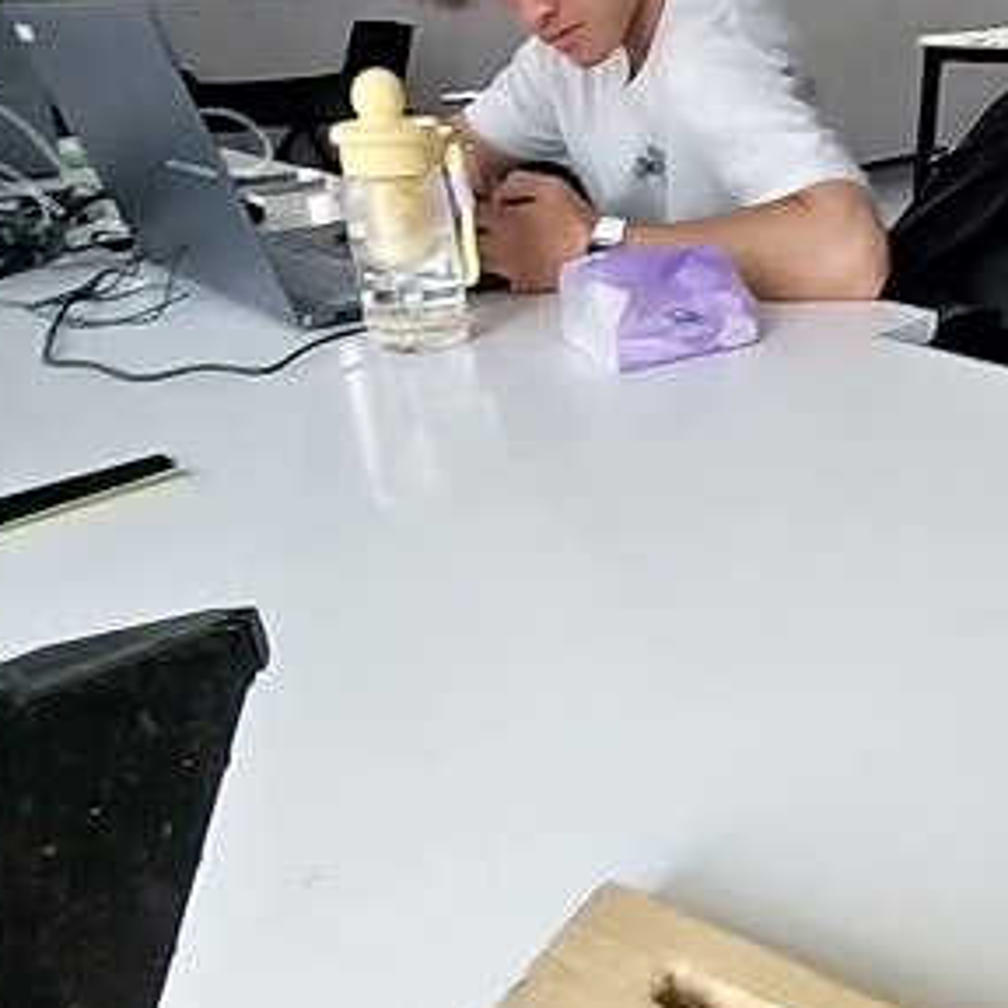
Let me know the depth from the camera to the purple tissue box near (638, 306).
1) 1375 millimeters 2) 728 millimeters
2

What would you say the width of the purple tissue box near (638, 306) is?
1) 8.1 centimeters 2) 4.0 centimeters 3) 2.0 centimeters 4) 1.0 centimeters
1

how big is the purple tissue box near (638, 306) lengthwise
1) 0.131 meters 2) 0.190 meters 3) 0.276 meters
1

